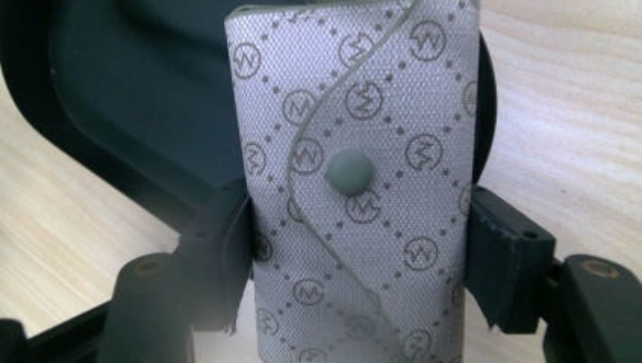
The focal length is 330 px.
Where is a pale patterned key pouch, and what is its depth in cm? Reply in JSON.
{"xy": [355, 71], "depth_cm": 6.8}
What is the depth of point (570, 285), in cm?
6.0
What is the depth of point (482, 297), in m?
0.078
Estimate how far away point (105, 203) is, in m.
0.219
